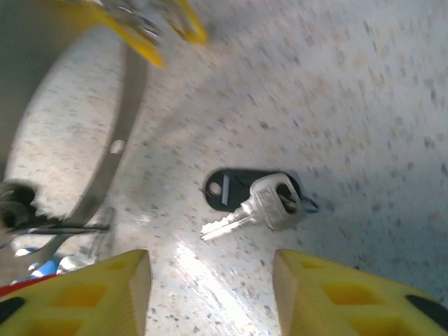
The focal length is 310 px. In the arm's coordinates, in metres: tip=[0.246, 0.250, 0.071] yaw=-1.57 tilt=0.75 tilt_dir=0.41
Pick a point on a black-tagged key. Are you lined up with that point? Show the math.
Black-tagged key: pixel (257, 200)
Going straight down, the gripper lands at: (253, 248)
Error right in the image ≈ 0.003 m
Error up in the image ≈ 0.023 m
Image right, in the arm's axes = (cos(yaw), sin(yaw)) = (cos(-1.57), sin(-1.57)) = (0.001, -1.000)
Image up, in the arm's axes = (-sin(yaw), cos(yaw)) = (1.000, 0.001)
Move = error right * image right + error up * image up = 0.003 * (0.001, -1.000) + 0.023 * (1.000, 0.001) = (0.023, -0.003) m
Goal = tip + move = (0.246, 0.250) + (0.023, -0.003) = (0.269, 0.247) m
Distance to move = sqrt(0.023^2 + (-0.003)^2) = 0.023 m
Lined up (within 0.02 m)? 0.023 >= 0.02, so no
